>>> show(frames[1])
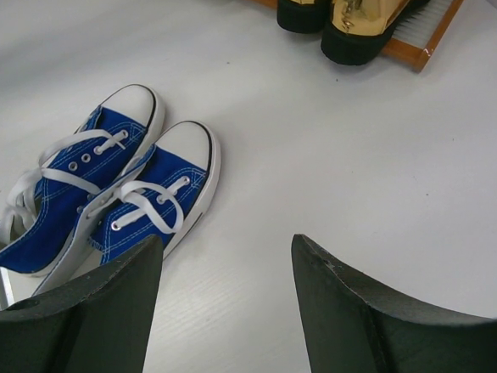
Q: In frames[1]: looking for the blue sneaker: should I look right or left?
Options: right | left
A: left
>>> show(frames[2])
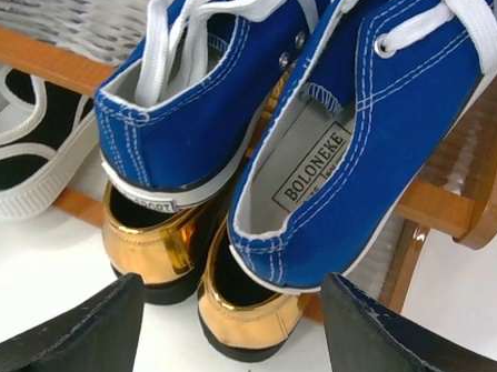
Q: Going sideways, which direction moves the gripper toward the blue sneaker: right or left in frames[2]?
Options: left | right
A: right
